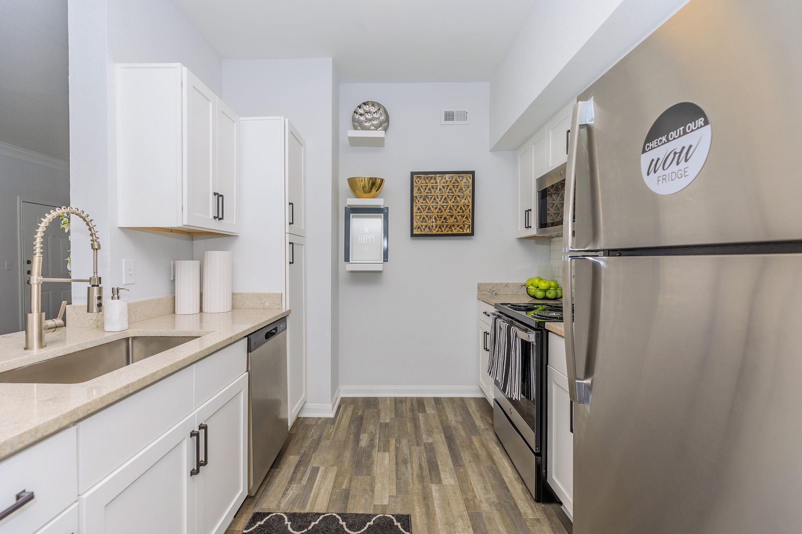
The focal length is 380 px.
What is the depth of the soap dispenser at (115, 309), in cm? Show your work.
Edges: (116, 287), (115, 331)
Physical size ≈ 19.8 cm
Apparent size = √((116 - 115)² + (331 - 287)²) = 44 px
Distance from the camera = focal length × physical size / apparent size = 380 × 19.8 / 44 = 171.0 cm
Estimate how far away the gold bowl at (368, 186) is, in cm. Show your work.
Edges: (347, 180), (384, 181)
Physical size ≈ 31.8 cm
Apparent size = √((384 - 347)² + (181 - 180)²) = 37 px
Distance from the camera = focal length × physical size / apparent size = 380 × 31.8 / 37 = 326.6 cm
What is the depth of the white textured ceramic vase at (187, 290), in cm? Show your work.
Edges: (187, 260), (187, 314)
Physical size ≈ 32.8 cm
Apparent size = 314 - 260 = 54 px
Distance from the camera = focal length × physical size / apparent size = 380 × 32.8 / 54 = 230.8 cm
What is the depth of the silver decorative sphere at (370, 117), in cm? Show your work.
Edges: (351, 116), (389, 116)
Physical size ≈ 32.0 cm
Apparent size = 389 - 351 = 38 px
Distance from the camera = focal length × physical size / apparent size = 380 × 32.0 / 38 = 320.0 cm
